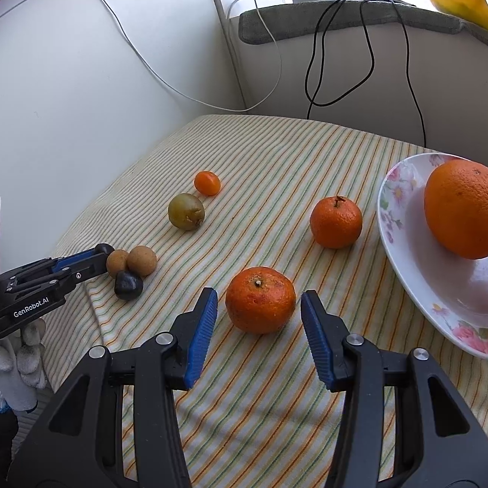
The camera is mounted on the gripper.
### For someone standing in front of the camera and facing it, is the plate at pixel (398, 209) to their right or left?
left

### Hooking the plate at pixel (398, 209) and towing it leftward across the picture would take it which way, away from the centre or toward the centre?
toward the centre

